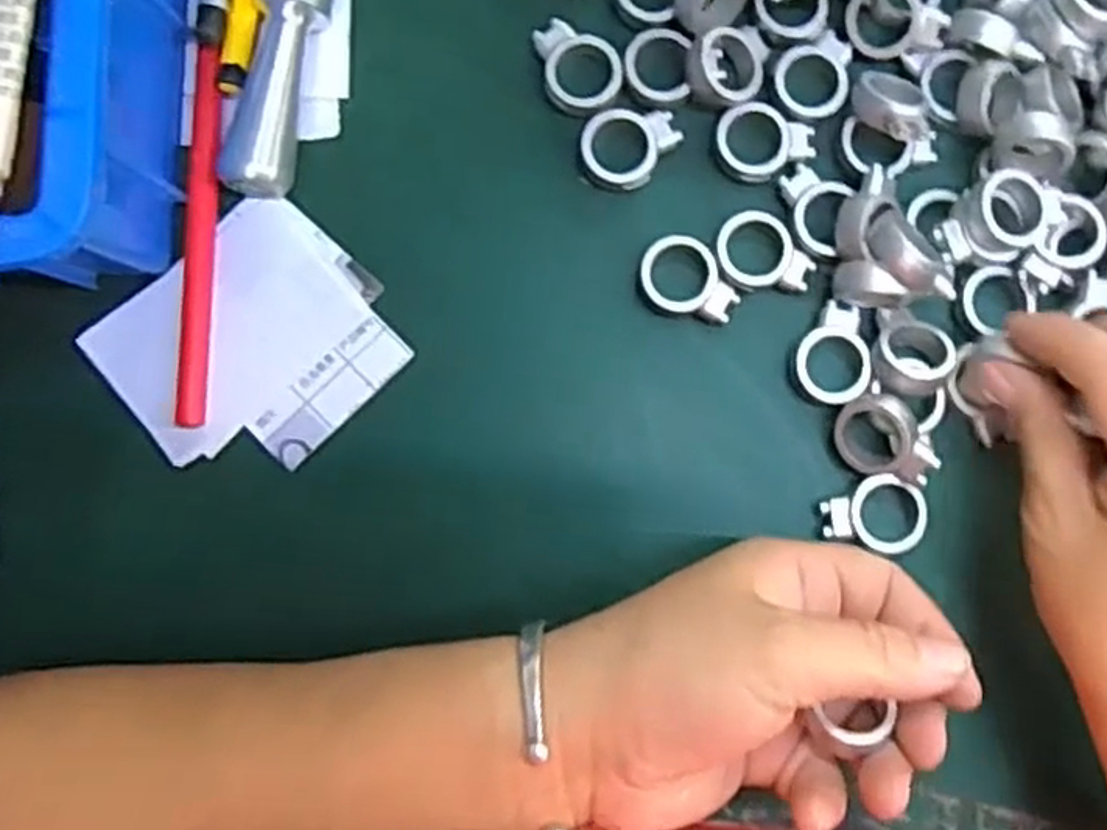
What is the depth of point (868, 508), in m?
0.31
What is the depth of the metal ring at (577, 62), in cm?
33.1
